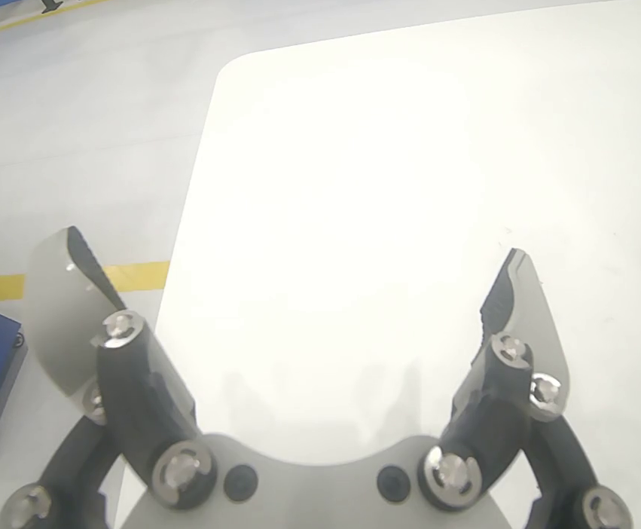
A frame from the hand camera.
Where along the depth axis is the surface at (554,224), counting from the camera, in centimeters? 29 centimeters
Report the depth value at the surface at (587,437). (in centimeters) 22 centimeters
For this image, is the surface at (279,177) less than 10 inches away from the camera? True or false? false
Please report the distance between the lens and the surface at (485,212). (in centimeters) 31 centimeters
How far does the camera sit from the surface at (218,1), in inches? 89 inches
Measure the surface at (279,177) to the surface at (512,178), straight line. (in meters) 0.23 meters
